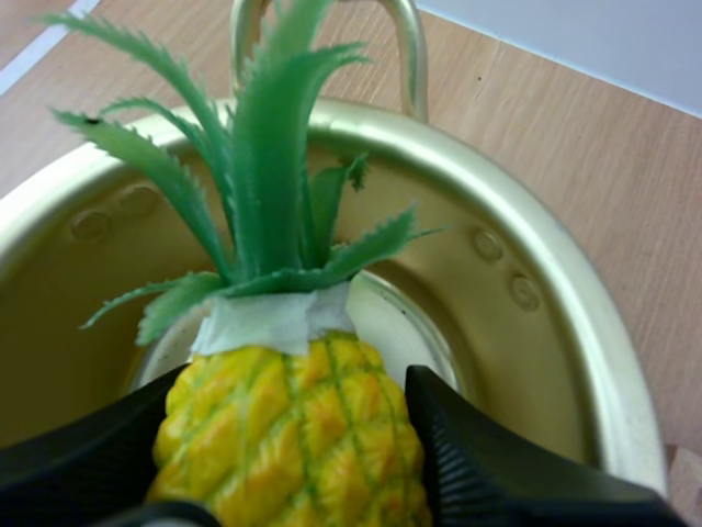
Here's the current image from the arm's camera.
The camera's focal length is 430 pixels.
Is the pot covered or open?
Open, with no lid

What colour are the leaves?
The leaves are green.

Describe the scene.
A toy-like pineapple with a leafy top is held between two black gripper fingers. Behind it is a gold-coloured metal pot with a loop handle. The pot rests on a wood-grain surface.

Is it pixel (108, 249) or the pot at (527, 221) that's closer to the camera?
The pot at (527, 221) is closer.

